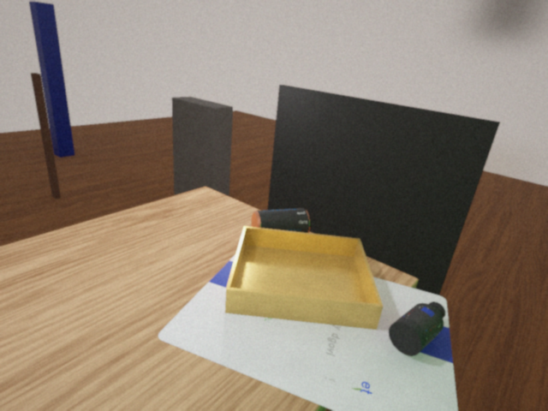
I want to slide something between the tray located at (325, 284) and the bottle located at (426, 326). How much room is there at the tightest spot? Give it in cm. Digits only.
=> 2
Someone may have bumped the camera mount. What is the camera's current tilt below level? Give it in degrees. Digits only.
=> 24
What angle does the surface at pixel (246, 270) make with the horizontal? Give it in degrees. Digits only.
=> 0
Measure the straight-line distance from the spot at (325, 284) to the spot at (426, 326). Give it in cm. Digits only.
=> 19
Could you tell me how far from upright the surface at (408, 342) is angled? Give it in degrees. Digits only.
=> 0
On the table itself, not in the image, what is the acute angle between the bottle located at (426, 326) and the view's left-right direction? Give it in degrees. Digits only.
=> 42
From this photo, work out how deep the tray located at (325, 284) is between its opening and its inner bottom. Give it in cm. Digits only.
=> 4
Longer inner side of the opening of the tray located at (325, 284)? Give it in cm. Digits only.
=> 23
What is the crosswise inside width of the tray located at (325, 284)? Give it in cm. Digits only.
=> 20
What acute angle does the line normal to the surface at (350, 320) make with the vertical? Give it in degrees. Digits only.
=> 90
